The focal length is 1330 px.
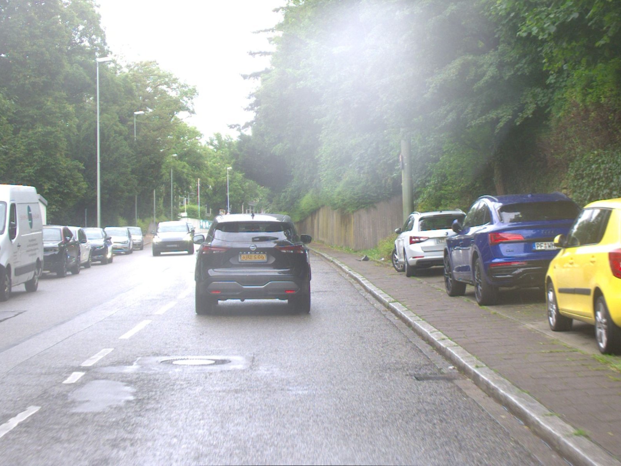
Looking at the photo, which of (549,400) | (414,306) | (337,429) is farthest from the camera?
(414,306)

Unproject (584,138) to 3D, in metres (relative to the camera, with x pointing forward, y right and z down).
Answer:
(27.50, 5.66, -1.94)

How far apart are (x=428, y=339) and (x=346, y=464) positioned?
8.81m

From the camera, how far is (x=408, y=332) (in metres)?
18.1

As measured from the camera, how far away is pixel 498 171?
120 ft

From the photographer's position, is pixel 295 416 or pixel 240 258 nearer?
pixel 295 416

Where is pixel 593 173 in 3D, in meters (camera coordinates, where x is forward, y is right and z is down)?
(27.29, 5.80, -1.21)

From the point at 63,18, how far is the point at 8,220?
49.3 meters

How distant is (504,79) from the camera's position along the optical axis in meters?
30.6

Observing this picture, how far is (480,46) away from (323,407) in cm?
2483

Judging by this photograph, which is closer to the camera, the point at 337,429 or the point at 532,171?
the point at 337,429

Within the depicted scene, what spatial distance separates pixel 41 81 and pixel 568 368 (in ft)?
206

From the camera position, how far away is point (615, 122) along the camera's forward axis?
2455 centimetres

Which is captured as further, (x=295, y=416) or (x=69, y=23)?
(x=69, y=23)

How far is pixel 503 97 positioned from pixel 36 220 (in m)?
11.2

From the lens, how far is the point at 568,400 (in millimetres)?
10245

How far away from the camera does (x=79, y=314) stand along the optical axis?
21680 mm

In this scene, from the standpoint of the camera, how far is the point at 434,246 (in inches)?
1187

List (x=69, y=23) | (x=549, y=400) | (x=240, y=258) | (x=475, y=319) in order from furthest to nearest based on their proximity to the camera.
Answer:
(x=69, y=23)
(x=240, y=258)
(x=475, y=319)
(x=549, y=400)

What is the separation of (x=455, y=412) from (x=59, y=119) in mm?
65405

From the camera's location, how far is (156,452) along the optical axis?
8.58 m

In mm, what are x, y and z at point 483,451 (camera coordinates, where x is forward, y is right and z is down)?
(8675, 1127, 1415)

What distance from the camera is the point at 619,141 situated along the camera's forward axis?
25.1 metres
